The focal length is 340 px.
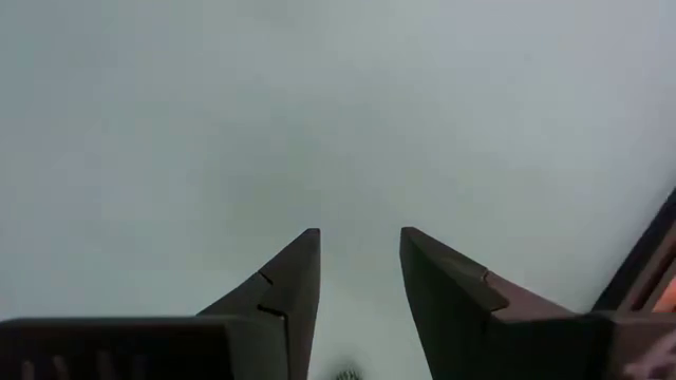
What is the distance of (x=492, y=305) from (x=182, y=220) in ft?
0.605

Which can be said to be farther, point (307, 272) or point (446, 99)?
point (446, 99)

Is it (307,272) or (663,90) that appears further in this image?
(663,90)

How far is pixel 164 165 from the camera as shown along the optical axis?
0.660ft

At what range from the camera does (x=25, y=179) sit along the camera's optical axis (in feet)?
0.639

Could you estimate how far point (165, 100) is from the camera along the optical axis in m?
0.200

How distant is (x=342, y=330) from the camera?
0.213 m

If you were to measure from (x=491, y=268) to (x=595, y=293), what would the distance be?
0.075 m

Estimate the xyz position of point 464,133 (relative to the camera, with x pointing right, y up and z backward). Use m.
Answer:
(0.080, 0.035, -0.214)

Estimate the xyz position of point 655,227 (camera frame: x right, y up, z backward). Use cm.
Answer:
(20.9, -2.5, -22.2)

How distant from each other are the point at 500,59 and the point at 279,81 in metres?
0.138

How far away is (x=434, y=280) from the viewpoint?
0.080 metres

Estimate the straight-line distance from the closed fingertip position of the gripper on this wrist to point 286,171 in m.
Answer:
0.108

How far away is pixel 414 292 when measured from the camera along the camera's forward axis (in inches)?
3.66

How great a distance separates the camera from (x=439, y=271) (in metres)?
0.077

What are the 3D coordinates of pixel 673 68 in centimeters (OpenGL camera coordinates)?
(22.1, 8.0, -22.3)

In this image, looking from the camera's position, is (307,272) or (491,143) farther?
(491,143)

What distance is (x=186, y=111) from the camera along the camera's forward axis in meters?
0.201

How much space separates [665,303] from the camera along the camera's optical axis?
21.4 centimetres

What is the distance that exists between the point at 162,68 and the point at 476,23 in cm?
19.2

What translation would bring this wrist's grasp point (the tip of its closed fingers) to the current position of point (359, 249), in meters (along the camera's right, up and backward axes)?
(0.004, -0.018, -0.103)

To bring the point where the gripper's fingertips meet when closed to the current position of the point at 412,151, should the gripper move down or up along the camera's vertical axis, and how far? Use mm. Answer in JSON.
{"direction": "up", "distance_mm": 42}

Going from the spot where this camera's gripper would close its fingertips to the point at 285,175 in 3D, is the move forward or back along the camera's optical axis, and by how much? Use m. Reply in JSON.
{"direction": "forward", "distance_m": 0.096}

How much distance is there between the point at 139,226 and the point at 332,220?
0.373 ft

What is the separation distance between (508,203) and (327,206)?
4.55 inches
